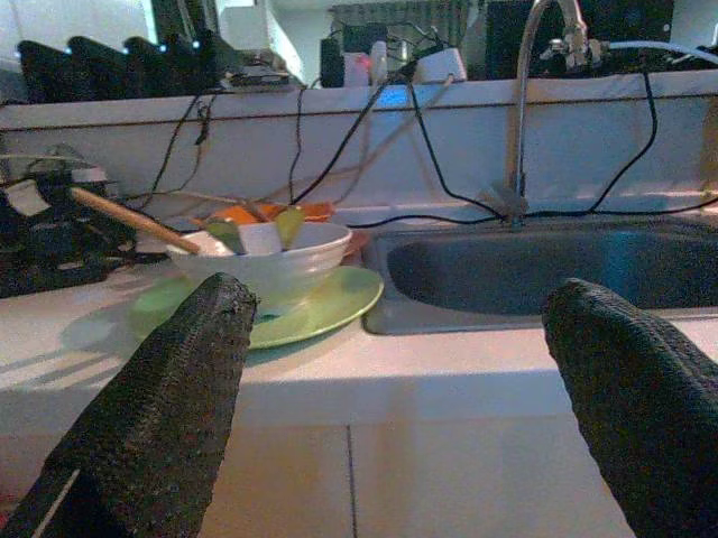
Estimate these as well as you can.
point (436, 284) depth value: 71.3 cm
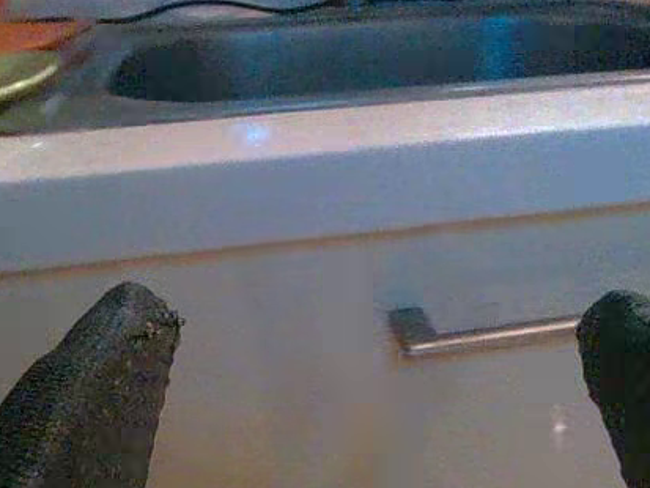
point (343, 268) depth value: 27.0 cm
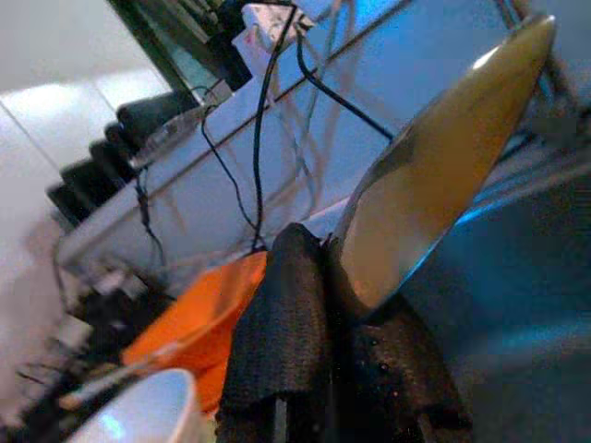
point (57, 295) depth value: 75.9 cm
